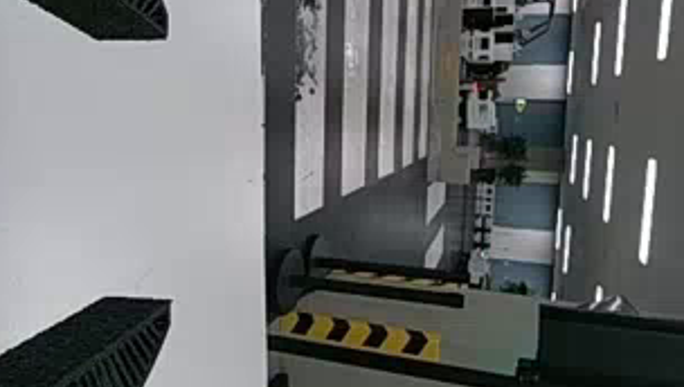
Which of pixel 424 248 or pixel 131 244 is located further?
pixel 424 248

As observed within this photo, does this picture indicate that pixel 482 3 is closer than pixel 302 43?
No

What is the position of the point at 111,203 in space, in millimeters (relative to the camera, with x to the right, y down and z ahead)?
(-186, 8, 396)

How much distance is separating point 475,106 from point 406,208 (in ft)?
13.650

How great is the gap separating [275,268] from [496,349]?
43.47 inches

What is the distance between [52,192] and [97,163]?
0.044 m

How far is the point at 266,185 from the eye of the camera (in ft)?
7.452

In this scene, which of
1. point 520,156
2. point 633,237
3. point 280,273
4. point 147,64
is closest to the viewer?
point 147,64

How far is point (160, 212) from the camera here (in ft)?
1.488

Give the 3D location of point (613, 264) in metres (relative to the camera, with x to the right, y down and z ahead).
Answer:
(4.091, 1.068, 7.347)

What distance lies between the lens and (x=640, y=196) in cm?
608.3

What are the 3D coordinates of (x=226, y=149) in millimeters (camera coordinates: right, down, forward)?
(-128, -49, 542)

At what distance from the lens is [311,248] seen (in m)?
2.817

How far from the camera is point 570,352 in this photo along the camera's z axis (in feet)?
4.711

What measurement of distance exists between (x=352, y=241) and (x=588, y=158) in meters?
8.466

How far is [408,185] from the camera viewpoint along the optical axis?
17.724ft

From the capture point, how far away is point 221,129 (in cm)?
53.2

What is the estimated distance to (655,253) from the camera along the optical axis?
5.358 meters

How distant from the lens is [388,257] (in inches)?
187.99

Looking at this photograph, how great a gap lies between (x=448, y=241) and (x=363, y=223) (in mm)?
6667

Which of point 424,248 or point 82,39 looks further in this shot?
point 424,248

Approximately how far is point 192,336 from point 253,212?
0.536ft

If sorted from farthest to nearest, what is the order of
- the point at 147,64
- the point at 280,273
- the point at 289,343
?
the point at 280,273 → the point at 289,343 → the point at 147,64
